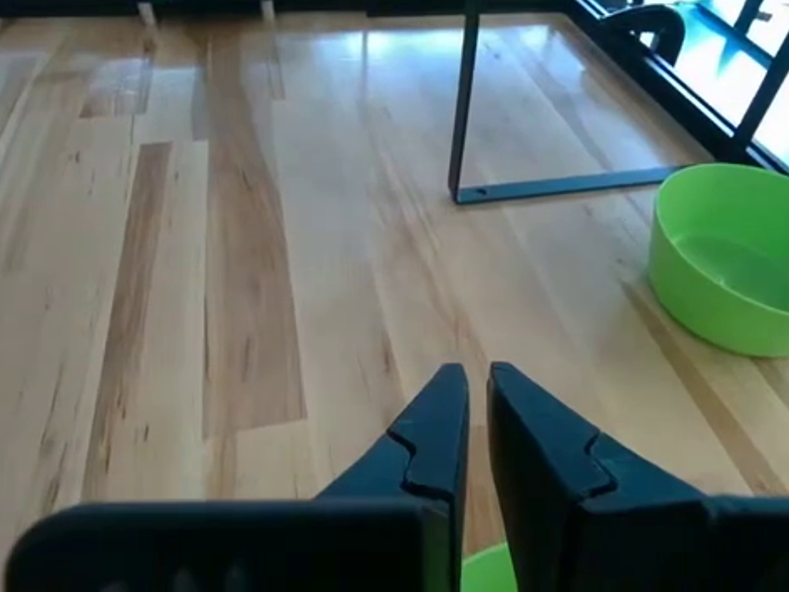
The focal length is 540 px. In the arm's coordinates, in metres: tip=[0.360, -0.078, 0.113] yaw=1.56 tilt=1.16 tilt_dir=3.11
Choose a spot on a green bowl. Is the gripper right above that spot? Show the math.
Green bowl: at (774, 268)
Spot straight below the gripper: (441, 590)
Gap right in the image ≈ 0.202 m
Gap up in the image ≈ 0.177 m
Image right, in the arm's axes = (cos(yaw), sin(yaw)) = (cos(1.56), sin(1.56)) = (0.011, 1.000)
Image up, in the arm's axes = (-sin(yaw), cos(yaw)) = (-1.000, 0.011)
Move = gap right · image right + gap up · image up = 0.202 · (0.011, 1.000) + 0.177 · (-1.000, 0.011) = (-0.175, 0.204) m
Target = tip + move = (0.360, -0.078) + (-0.175, 0.204) = (0.185, 0.126) m
Length of the move = √((-0.175)² + 0.204²) = 0.269 m
Lined up (within 0.02 m)? 0.269 ≥ 0.02, so no
